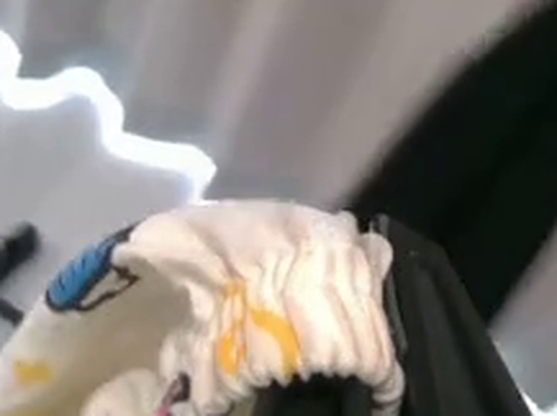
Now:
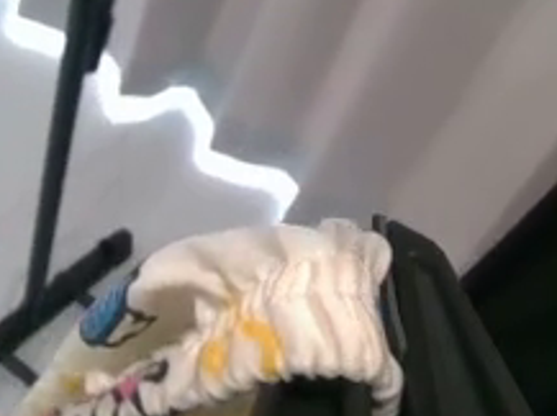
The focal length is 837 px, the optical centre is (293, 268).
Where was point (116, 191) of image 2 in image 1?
[18, 183]
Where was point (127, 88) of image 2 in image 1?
[24, 72]
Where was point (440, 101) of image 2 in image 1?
[341, 65]
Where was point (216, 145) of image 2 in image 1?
[128, 126]
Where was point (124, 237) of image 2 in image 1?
[28, 232]
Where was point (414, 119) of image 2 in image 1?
[317, 85]
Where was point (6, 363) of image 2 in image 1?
out of view
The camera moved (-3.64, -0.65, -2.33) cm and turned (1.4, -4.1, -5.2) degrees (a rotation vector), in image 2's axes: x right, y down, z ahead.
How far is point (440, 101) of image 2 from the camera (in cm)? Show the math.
Match in image 1: (341, 65)
Lens distortion: small
With the camera's turn undone = (341, 65) rotated by (-1.4, 4.1, 5.2) degrees = (418, 93)
Disparity in x = 418 - 440 = -22 px
Pixels from centre = 418 - 293 = 125 px
Depth = (focal length × move right - pixels from centre × move ahead) / disparity = (837 × (-3.64) - 125 × (-2.33)) / (-22) = (-3046.68 - (-291.25)) / (-22) = -2755.43 / (-22) = 125.2 cm
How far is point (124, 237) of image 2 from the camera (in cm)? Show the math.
Match in image 1: (28, 232)
Lens distortion: small
With the camera's turn undone = (28, 232) rotated by (-1.4, 4.1, 5.2) degrees = (96, 232)
Disparity in x = 96 - 124 = -28 px
Pixels from centre = 96 - 293 = -197 px
Depth = (focal length × move right - pixels from centre × move ahead) / disparity = (837 × (-3.64) - (-197) × (-2.33)) / (-28) = (-3046.68 - 459.01) / (-28) = -3505.69 / (-28) = 125.2 cm
